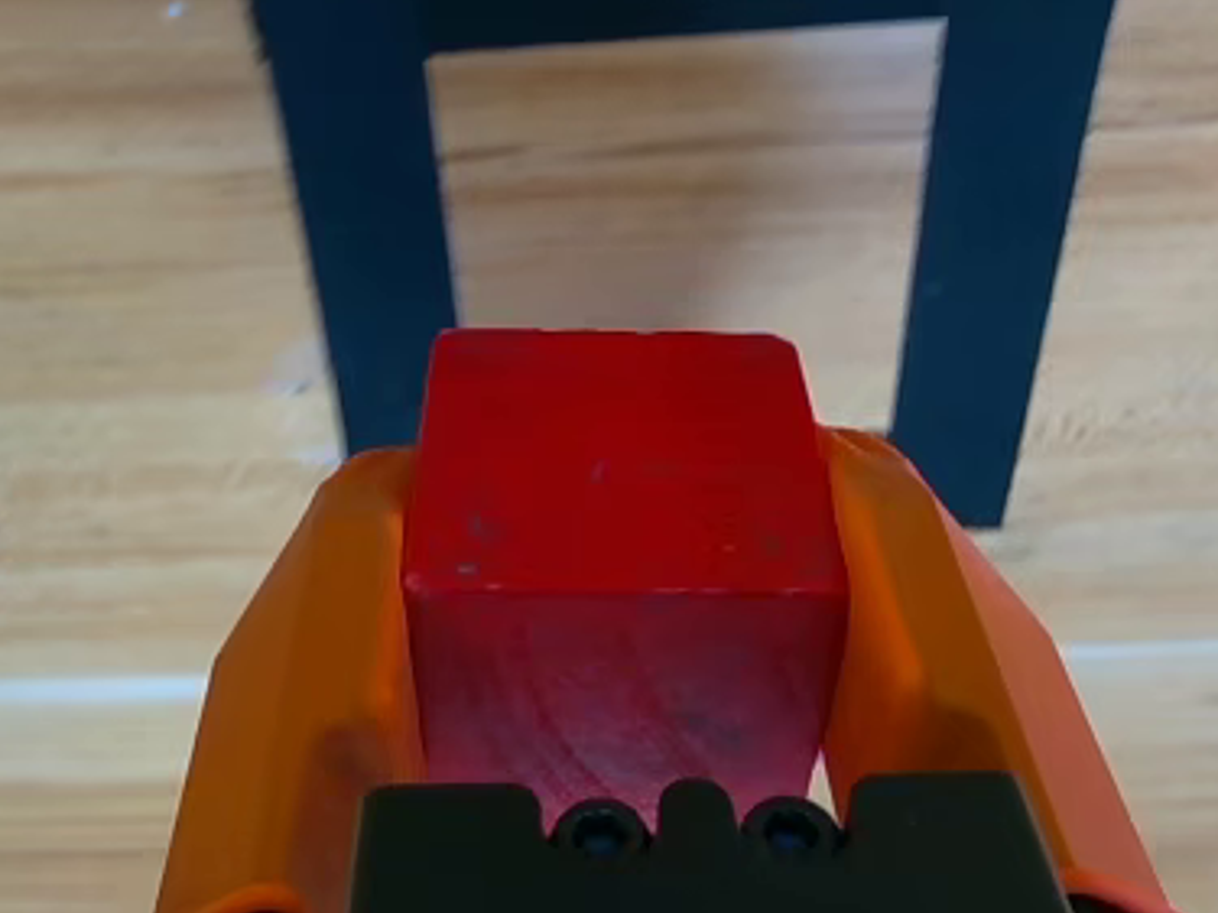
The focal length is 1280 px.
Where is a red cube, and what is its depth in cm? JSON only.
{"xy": [625, 573], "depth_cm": 11.6}
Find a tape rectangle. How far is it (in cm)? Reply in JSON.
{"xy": [1005, 147], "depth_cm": 16.2}
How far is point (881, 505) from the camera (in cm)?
12.1
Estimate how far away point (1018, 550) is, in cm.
20.3
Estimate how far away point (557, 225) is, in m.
0.17
